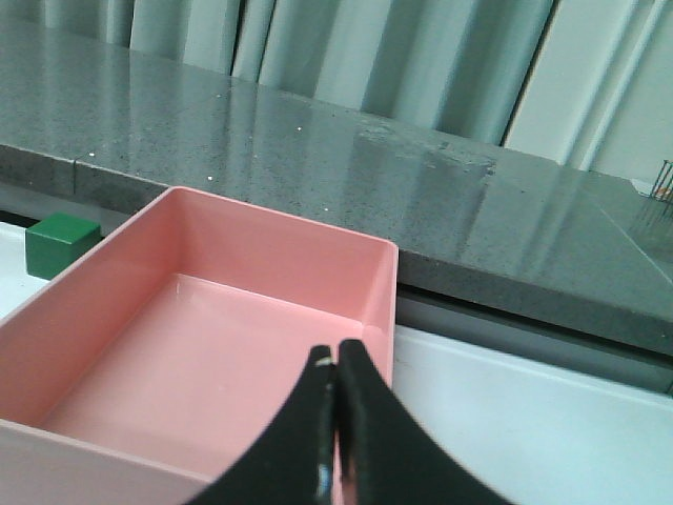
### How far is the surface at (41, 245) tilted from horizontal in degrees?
88

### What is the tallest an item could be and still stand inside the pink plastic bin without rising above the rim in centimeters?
9.5

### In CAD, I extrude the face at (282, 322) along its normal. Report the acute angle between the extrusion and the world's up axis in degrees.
1

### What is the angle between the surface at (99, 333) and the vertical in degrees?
2

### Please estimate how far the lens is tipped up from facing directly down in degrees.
62

